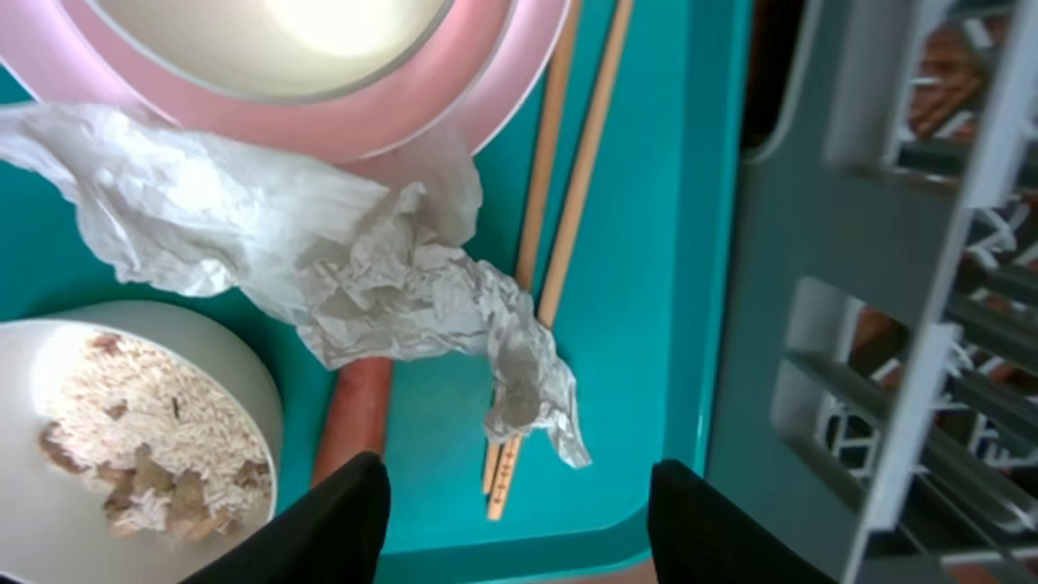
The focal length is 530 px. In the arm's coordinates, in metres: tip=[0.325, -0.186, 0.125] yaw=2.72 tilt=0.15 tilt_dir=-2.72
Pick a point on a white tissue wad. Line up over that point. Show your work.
White tissue wad: at (214, 213)
Going straight down, the gripper lands at: (490, 304)
Gap right in the picture ≈ -0.075 m
Gap up in the picture ≈ 0.037 m
Picture right, in the arm's axes = (cos(yaw), sin(yaw)) = (cos(2.72), sin(2.72)) = (-0.912, 0.409)
Picture up, in the arm's axes = (-sin(yaw), cos(yaw)) = (-0.409, -0.912)
Move = gap right × picture right + gap up × picture up = -0.075 × (-0.912, 0.409) + 0.037 × (-0.409, -0.912) = (0.053, -0.064) m
Goal = tip + move = (0.325, -0.186) + (0.053, -0.064) = (0.378, -0.250) m
Distance to move = √(0.053² + (-0.064)²) = 0.083 m
Lined up before moving (within 0.02 m)? 0.083 ≥ 0.02, so no
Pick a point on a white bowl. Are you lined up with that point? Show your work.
White bowl: at (59, 549)
Going straight down, the gripper lands at: (490, 304)
Gap right in the picture ≈ -0.169 m
Gap up in the picture ≈ -0.099 m
Picture right, in the arm's axes = (cos(yaw), sin(yaw)) = (cos(2.72), sin(2.72)) = (-0.912, 0.409)
Picture up, in the arm's axes = (-sin(yaw), cos(yaw)) = (-0.409, -0.912)
Move = gap right × picture right + gap up × picture up = -0.169 × (-0.912, 0.409) + (-0.099) × (-0.409, -0.912) = (0.195, 0.021) m
Goal = tip + move = (0.325, -0.186) + (0.195, 0.021) = (0.520, -0.165) m
Distance to move = √(0.195² + 0.021²) = 0.196 m
Lined up (within 0.02 m)? 0.196 ≥ 0.02, so no
